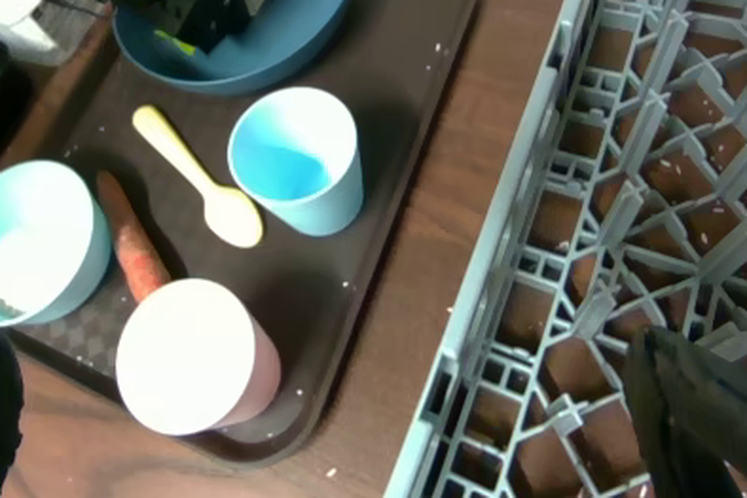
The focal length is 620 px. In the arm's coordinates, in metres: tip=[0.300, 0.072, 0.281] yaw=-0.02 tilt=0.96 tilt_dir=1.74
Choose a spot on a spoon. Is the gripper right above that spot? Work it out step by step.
Spoon: pixel (230, 211)
Going straight down, the gripper lands at: (430, 459)
Error right in the image ~ -0.133 m
Error up in the image ~ 0.163 m
Image right, in the arm's axes = (cos(yaw), sin(yaw)) = (cos(-0.02), sin(-0.02)) = (1.000, -0.020)
Image up, in the arm's axes = (-sin(yaw), cos(yaw)) = (0.020, 1.000)
Move = error right * image right + error up * image up = -0.133 * (1.000, -0.020) + 0.163 * (0.020, 1.000) = (-0.130, 0.166) m
New position = tip + move = (0.300, 0.072) + (-0.130, 0.166) = (0.170, 0.238) m
Length of the move = sqrt((-0.130)**2 + 0.166**2) = 0.211 m
Lined up (within 0.02 m)? 0.211 >= 0.02, so no
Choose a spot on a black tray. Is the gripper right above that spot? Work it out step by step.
Black tray: pixel (302, 275)
Going straight down, the gripper lands at: (430, 459)
Error right in the image ~ -0.081 m
Error up in the image ~ 0.115 m
Image right, in the arm's axes = (cos(yaw), sin(yaw)) = (cos(-0.02), sin(-0.02)) = (1.000, -0.020)
Image up, in the arm's axes = (-sin(yaw), cos(yaw)) = (0.020, 1.000)
Move = error right * image right + error up * image up = -0.081 * (1.000, -0.020) + 0.115 * (0.020, 1.000) = (-0.079, 0.117) m
New position = tip + move = (0.300, 0.072) + (-0.079, 0.117) = (0.221, 0.189) m
Length of the move = sqrt((-0.079)**2 + 0.117**2) = 0.141 m
Lined up (within 0.02 m)? 0.141 >= 0.02, so no
